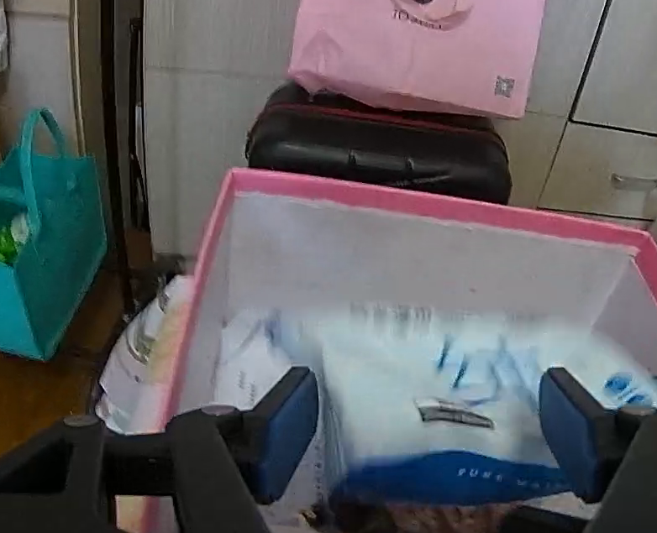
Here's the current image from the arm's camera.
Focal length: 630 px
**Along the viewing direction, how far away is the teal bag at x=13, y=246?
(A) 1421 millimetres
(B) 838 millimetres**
(B)

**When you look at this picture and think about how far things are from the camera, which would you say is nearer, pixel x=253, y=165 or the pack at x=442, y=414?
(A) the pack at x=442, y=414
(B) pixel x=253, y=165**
(A)

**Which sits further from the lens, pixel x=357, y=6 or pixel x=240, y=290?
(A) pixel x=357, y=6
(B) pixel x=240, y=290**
(A)

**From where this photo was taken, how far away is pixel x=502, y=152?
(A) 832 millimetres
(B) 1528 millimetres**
(A)

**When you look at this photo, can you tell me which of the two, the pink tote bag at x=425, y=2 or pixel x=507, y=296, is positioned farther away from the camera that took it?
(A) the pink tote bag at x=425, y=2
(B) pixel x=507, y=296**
(A)

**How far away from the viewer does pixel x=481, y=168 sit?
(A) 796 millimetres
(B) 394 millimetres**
(A)

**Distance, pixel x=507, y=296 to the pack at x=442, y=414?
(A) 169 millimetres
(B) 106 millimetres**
(A)

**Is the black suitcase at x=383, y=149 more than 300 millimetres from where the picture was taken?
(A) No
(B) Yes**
(B)

